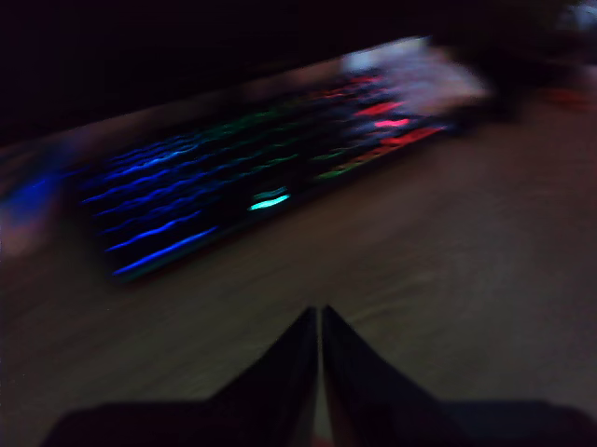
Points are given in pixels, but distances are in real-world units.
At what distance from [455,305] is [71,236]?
31.9cm

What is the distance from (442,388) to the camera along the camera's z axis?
27.0 cm

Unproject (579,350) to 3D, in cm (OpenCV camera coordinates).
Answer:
(19.1, 8.5, 29.0)

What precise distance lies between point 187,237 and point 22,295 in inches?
5.06

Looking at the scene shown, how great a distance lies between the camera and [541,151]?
462 mm

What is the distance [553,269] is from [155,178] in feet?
1.100

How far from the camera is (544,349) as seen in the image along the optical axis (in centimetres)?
29.1

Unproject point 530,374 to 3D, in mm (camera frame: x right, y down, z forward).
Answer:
(150, 97, 278)

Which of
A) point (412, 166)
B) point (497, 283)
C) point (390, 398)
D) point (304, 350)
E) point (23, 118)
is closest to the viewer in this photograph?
point (390, 398)

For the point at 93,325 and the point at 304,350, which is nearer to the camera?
the point at 304,350

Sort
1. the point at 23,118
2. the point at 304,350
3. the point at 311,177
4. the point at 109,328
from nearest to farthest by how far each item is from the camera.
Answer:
the point at 304,350 < the point at 23,118 < the point at 109,328 < the point at 311,177

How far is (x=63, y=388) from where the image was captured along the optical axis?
0.267 m

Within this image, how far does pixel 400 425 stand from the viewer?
54mm

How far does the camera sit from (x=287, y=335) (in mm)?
108

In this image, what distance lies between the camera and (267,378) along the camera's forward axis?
8.5 centimetres

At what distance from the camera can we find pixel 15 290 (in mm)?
321

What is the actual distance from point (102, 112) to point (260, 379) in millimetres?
272

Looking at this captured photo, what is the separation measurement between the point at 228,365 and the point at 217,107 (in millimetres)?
267

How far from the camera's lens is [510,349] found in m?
0.290

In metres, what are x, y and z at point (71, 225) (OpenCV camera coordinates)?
(-0.200, -0.001, 0.368)

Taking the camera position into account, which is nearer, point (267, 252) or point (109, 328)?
point (109, 328)

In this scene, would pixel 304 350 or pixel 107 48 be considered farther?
pixel 107 48

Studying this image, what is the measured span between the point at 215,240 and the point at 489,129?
1.142ft
